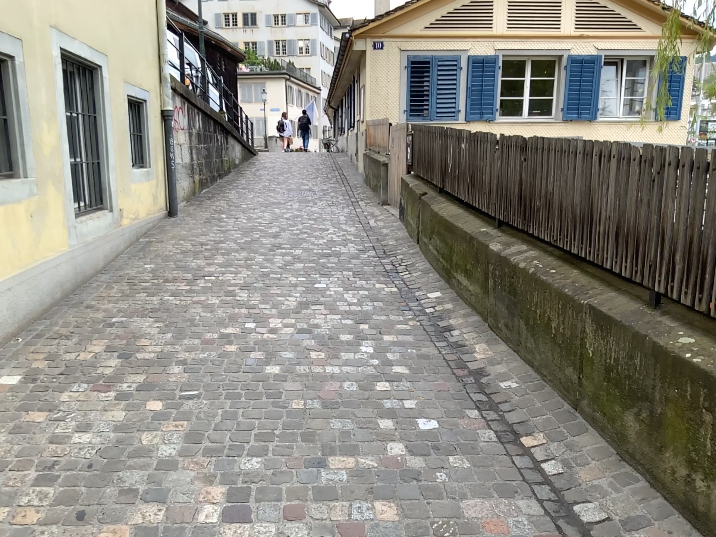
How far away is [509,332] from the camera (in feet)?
12.2

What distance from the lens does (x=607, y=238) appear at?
282cm

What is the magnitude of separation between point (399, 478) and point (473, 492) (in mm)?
287

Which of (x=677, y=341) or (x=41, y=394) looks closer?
(x=677, y=341)

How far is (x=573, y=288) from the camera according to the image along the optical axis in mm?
2844

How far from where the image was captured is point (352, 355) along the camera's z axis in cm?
358

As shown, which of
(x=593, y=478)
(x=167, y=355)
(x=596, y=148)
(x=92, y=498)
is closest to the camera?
(x=92, y=498)

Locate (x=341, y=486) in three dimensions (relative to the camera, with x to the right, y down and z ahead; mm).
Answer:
(-42, 847, 2309)

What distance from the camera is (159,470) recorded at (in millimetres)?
2373

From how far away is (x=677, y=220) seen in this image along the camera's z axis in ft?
7.54

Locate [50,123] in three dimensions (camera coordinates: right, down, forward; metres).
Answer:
(-2.13, -1.03, 4.19)

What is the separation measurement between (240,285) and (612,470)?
10.9 feet

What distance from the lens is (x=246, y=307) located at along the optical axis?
4.40 m

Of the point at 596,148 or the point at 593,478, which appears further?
the point at 596,148

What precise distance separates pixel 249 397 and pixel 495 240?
1961 mm

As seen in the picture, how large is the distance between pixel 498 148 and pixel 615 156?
1541 mm

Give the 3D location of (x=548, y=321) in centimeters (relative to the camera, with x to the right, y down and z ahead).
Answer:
(104, 28, 316)

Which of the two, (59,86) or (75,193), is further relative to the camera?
(75,193)

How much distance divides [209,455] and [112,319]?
77.6 inches

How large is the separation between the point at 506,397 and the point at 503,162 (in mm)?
1750

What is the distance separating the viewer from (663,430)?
87.0 inches

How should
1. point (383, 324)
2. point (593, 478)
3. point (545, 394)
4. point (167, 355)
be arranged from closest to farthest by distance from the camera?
point (593, 478)
point (545, 394)
point (167, 355)
point (383, 324)

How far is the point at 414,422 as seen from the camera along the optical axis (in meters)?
2.81
